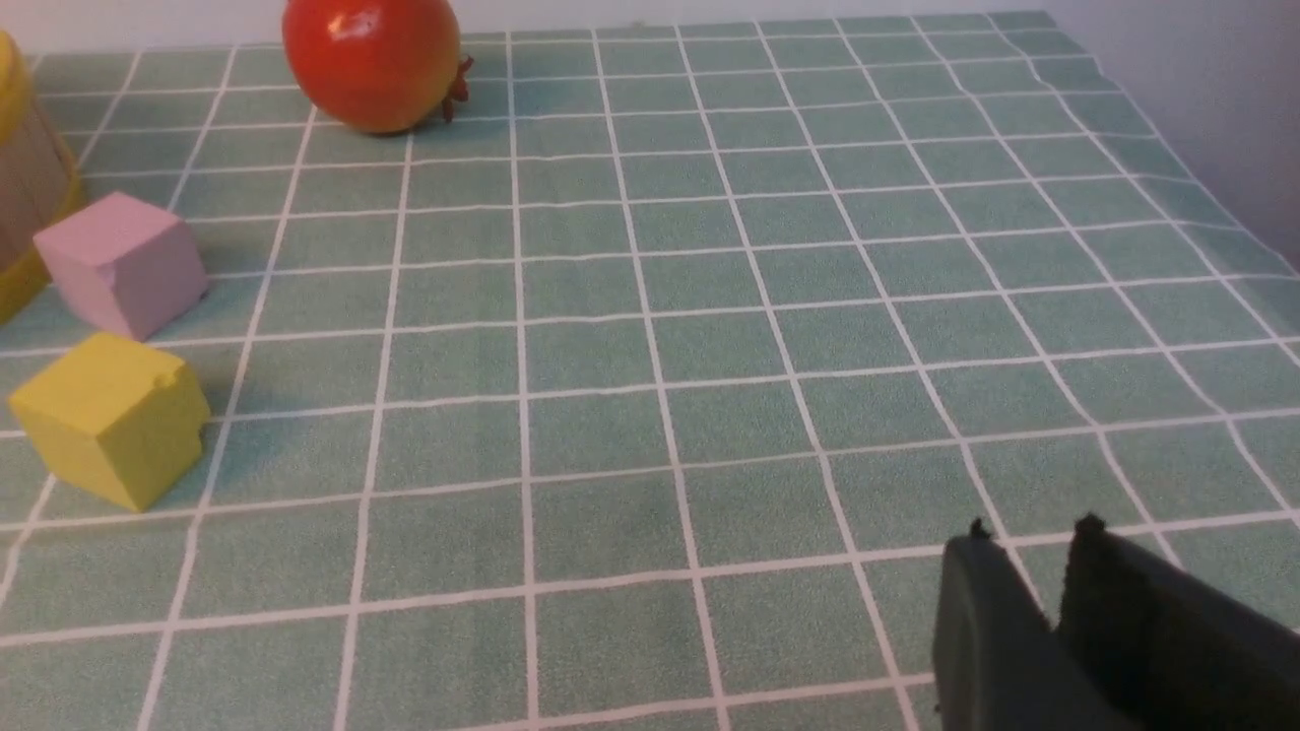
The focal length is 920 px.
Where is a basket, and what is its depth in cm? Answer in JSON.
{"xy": [43, 196], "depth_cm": 35.3}
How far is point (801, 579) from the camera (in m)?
0.27
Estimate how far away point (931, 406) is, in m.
0.32
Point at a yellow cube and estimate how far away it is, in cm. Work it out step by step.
Pixel: (110, 409)
Opposite edges: (50, 471), (191, 369)
Size in pixels = √((191 − 50)² + (471 − 369)²) = 174 px
Actual size ≈ 5.3 cm
Depth = focal length × actual size / size in pixels = 920 × 5.3 / 174 = 28.0 cm
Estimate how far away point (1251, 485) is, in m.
0.30
